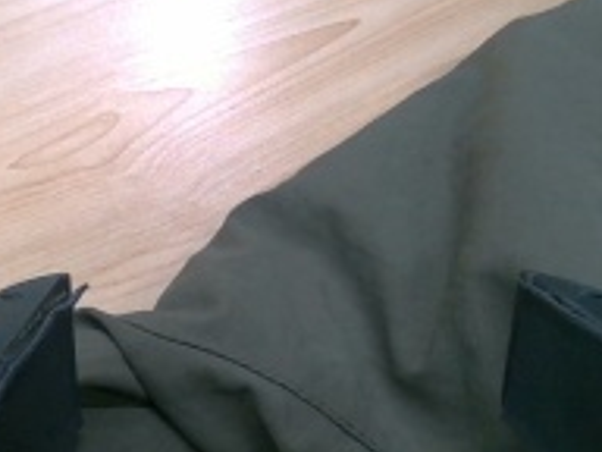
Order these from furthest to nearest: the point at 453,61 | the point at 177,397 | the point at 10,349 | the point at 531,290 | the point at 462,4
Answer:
1. the point at 462,4
2. the point at 453,61
3. the point at 177,397
4. the point at 531,290
5. the point at 10,349

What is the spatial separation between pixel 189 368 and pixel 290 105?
0.376ft

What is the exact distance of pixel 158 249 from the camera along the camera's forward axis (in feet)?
0.575

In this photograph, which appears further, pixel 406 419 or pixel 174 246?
pixel 174 246

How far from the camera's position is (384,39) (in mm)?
248

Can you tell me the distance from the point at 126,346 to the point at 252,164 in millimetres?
84

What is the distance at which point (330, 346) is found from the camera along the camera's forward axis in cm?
14.0

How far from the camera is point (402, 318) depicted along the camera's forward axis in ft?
0.476

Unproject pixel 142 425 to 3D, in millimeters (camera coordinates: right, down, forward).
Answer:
(-31, 39, 127)

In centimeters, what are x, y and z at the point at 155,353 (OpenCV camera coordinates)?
(-2.8, 2.5, 12.8)

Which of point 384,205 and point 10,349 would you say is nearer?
point 10,349

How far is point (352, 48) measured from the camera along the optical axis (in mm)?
243

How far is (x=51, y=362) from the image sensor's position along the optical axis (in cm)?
8.4

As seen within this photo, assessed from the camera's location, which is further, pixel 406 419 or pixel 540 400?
pixel 406 419

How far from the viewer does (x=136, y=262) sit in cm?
17.2

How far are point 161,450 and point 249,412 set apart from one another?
0.72 inches

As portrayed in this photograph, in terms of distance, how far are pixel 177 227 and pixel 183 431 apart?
69 millimetres

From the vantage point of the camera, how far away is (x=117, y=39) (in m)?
0.231

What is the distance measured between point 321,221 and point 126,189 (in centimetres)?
5.7

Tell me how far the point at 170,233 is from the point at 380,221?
0.179 feet

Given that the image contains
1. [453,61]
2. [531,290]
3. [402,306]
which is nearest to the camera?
[531,290]

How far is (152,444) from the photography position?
12.4 cm

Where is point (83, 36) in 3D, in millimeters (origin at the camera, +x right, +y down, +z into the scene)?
(-75, -65, 231)
